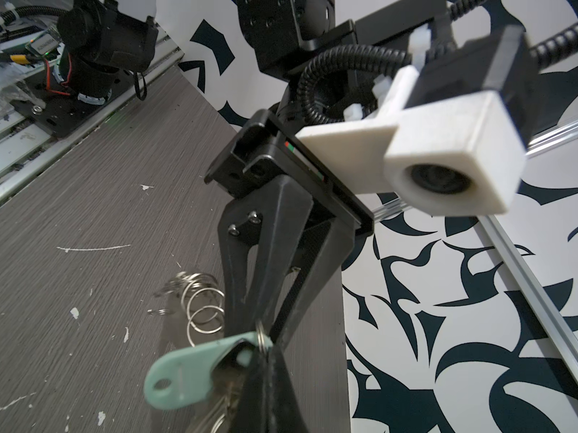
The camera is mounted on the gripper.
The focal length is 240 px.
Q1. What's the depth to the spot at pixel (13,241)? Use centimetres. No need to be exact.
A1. 23 centimeters

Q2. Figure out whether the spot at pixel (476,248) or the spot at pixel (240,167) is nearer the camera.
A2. The spot at pixel (240,167)

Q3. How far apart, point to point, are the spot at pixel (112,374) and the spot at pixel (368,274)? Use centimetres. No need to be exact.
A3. 69 centimeters

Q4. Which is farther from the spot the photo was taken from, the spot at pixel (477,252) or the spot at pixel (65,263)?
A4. The spot at pixel (477,252)

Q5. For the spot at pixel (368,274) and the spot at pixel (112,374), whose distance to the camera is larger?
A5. The spot at pixel (368,274)

